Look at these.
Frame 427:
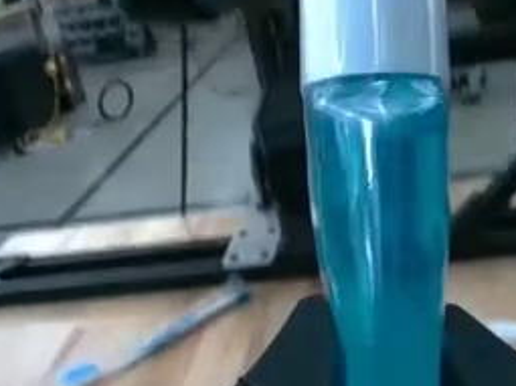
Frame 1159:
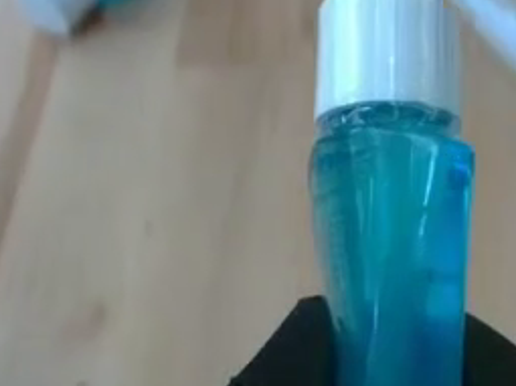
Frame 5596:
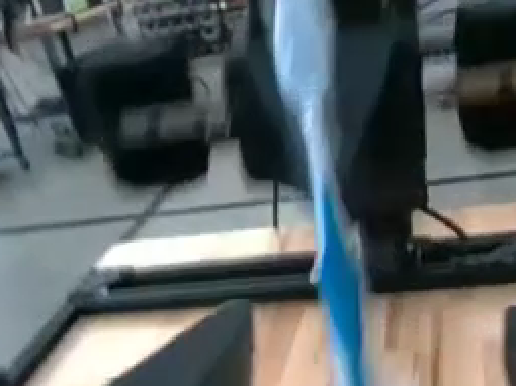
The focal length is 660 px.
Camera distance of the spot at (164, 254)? 86 cm.
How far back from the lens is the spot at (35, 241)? 354 cm.
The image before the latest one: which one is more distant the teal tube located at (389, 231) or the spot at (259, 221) The spot at (259, 221).
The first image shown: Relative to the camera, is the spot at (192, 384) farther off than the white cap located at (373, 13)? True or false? True.
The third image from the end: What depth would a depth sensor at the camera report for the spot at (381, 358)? 9 cm.
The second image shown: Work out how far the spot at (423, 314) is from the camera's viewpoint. 8 cm.
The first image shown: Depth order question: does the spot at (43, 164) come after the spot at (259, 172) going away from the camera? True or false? True.
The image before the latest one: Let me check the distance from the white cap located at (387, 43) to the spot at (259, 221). 10 cm.
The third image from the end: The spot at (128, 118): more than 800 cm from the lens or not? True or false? False.
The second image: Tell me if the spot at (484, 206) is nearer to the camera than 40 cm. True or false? True.
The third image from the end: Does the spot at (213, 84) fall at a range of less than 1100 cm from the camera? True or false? True.
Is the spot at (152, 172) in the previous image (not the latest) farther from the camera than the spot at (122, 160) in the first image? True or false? False.
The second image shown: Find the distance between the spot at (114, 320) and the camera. 18 cm.
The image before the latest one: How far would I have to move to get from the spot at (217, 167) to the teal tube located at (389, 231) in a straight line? 12 cm.
